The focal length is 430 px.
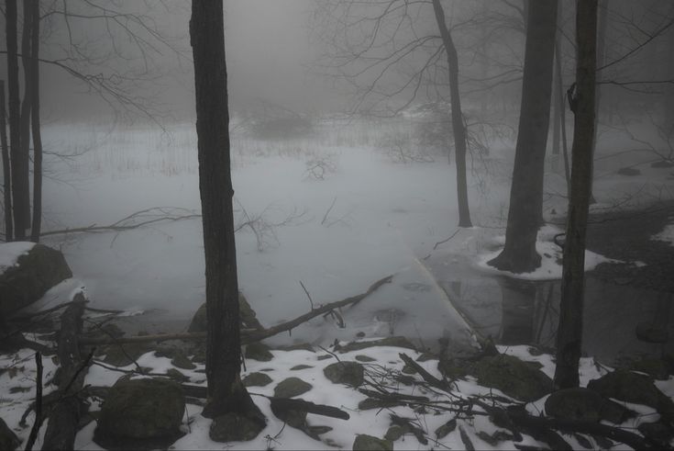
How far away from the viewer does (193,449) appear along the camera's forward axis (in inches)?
129

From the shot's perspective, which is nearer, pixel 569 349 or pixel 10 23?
pixel 569 349

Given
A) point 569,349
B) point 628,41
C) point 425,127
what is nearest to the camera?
point 569,349

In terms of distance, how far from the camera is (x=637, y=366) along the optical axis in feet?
15.8

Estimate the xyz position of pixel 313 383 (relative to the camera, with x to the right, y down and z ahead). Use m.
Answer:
(-0.24, 1.60, 4.34)

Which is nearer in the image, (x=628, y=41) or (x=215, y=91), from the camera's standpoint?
(x=215, y=91)

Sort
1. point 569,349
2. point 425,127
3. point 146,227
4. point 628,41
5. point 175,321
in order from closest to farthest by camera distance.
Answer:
point 569,349
point 175,321
point 146,227
point 425,127
point 628,41

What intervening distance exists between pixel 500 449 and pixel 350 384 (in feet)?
4.89

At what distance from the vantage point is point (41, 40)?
10.6 m

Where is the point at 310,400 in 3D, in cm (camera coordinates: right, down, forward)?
(-25, 162, 396)

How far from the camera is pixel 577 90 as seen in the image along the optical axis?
3805mm

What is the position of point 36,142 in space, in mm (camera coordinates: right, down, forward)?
(-6503, -1784, 9227)

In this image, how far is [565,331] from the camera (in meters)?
4.14

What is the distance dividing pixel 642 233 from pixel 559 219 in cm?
203

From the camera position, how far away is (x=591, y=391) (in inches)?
150

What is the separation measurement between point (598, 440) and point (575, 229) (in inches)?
70.1

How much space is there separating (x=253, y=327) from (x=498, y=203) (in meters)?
10.6

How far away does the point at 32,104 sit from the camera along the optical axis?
9250mm

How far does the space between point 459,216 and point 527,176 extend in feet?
10.7

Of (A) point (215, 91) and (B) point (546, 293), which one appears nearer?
(A) point (215, 91)

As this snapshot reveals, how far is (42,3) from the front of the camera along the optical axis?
33.1 feet

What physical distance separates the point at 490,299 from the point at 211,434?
17.9ft

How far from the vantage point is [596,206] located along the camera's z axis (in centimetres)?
1323
